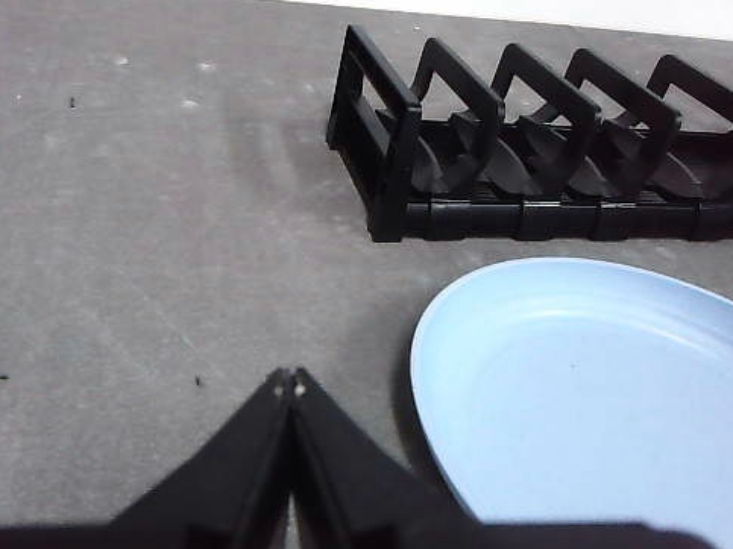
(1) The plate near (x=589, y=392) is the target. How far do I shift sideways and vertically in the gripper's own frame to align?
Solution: It's 5.0 inches right and 3.4 inches down in the gripper's frame.
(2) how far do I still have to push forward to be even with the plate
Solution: About 5.5 inches, forward only.
